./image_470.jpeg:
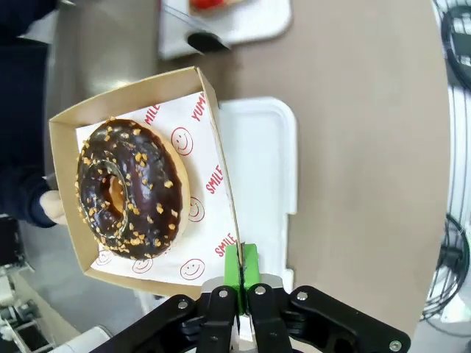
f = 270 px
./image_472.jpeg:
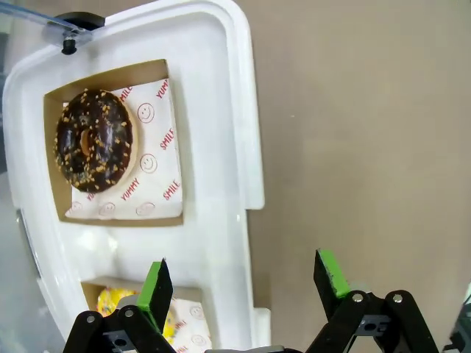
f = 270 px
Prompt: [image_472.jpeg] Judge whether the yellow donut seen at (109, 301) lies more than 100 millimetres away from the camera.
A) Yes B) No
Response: A

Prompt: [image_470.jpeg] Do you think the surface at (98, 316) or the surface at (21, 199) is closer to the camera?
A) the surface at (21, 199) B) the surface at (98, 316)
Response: A

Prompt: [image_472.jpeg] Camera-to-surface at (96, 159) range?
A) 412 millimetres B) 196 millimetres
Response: B

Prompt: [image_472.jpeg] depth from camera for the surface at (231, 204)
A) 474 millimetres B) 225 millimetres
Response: B

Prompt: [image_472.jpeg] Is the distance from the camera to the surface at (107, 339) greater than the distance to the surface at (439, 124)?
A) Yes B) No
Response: B

